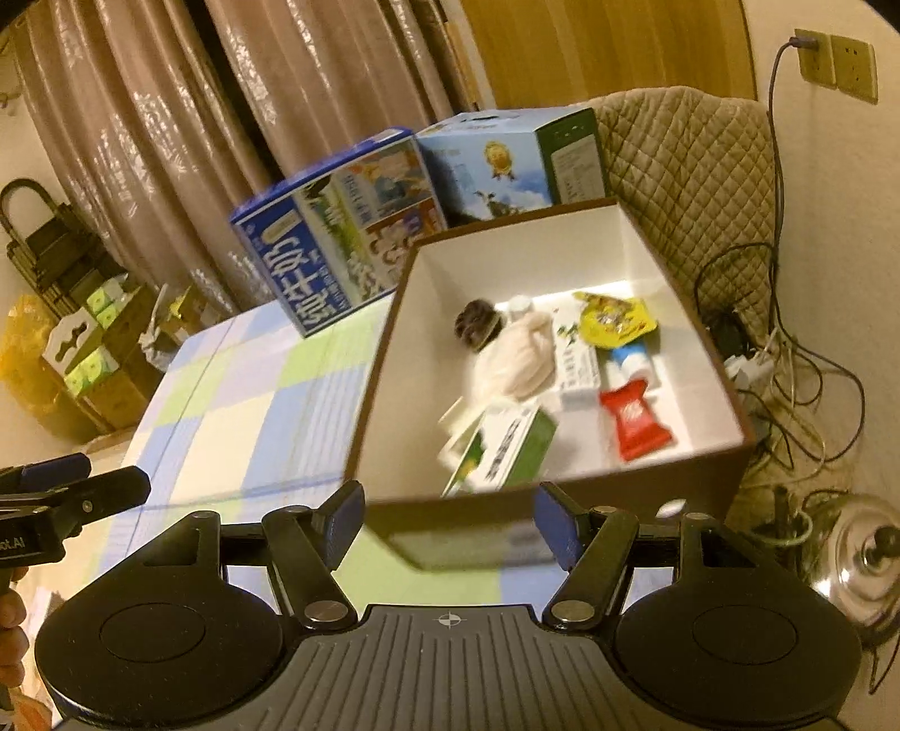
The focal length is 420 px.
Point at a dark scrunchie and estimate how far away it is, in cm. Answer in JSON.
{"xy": [477, 326], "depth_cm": 45.6}
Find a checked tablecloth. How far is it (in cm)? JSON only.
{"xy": [237, 411], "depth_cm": 56.9}
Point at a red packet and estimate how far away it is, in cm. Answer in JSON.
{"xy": [636, 419], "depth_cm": 32.7}
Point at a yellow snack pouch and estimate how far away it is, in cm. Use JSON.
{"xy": [613, 321], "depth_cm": 40.5}
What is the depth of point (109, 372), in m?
1.047
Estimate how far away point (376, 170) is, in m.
0.522
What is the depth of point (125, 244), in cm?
153.2
